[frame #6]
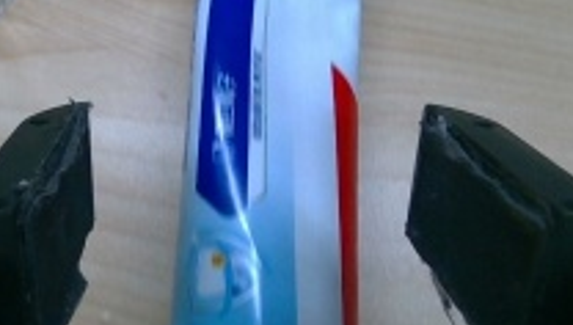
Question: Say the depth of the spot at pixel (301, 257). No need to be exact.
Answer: 12 centimetres

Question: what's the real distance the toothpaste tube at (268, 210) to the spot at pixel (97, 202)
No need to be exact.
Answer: 6 centimetres

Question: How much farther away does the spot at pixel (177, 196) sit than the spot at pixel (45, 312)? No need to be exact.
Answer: 8 centimetres

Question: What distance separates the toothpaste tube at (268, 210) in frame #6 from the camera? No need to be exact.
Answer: 12 centimetres

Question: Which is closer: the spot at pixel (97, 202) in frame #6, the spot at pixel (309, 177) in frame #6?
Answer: the spot at pixel (309, 177) in frame #6

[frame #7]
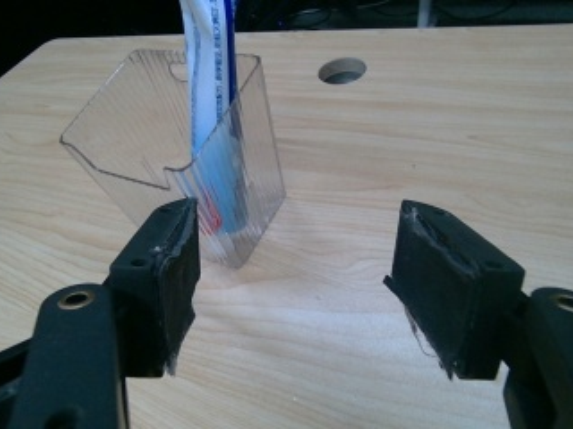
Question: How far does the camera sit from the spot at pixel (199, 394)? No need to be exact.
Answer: 23 centimetres

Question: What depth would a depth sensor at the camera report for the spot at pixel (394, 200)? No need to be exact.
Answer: 29 centimetres

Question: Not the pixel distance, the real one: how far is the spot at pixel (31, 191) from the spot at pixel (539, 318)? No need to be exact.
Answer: 44 centimetres

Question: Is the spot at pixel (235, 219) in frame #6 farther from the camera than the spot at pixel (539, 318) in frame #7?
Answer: yep

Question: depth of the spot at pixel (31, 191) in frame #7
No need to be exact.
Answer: 38 centimetres

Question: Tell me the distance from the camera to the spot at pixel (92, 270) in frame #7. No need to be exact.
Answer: 30 centimetres

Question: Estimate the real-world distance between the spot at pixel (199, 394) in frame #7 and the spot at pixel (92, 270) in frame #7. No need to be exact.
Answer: 14 centimetres

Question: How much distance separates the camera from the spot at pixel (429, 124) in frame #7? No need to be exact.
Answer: 33 centimetres

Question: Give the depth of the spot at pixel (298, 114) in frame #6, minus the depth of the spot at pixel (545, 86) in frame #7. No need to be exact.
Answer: -20 centimetres

